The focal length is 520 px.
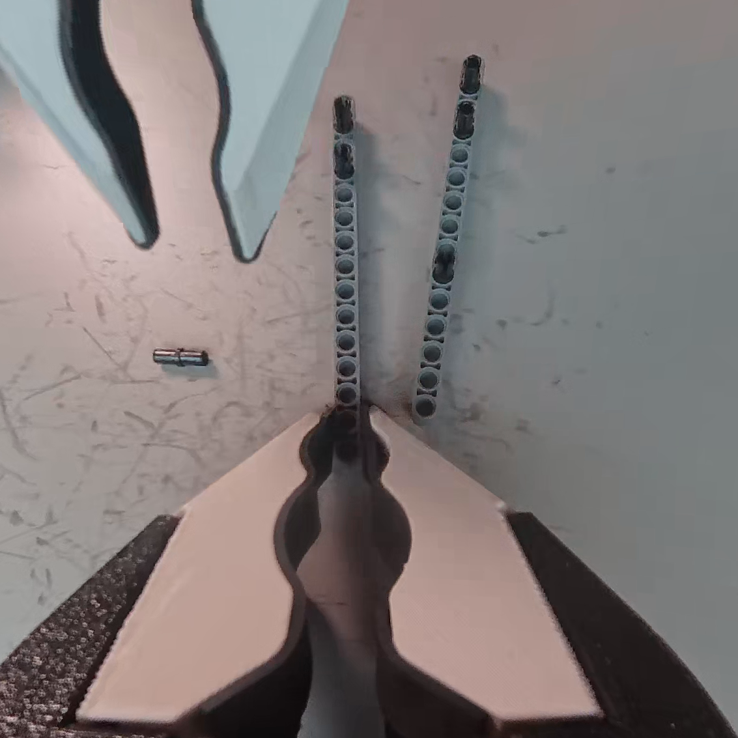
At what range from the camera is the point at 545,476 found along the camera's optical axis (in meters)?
0.145

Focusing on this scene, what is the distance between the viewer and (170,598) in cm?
7.3

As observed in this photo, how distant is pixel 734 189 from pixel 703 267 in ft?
0.090

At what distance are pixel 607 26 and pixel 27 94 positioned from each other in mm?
178

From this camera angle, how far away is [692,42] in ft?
0.636

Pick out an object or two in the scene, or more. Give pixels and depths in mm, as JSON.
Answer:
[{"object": "scratched grey counter", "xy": [712, 318], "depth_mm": 158}, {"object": "long grey holed beam", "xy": [344, 277], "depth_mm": 166}]

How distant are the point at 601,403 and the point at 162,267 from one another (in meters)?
0.143

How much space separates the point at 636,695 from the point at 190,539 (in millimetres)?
70

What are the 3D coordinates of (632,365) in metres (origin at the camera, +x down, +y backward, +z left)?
(0.001, -0.155, -0.075)

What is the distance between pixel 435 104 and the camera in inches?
7.63

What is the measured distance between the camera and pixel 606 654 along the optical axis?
0.216 ft

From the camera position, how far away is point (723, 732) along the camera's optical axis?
0.184 feet

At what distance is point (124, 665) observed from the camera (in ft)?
0.203

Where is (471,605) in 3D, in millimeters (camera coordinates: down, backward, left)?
(36, -74, -15)

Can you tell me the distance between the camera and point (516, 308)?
0.165 metres
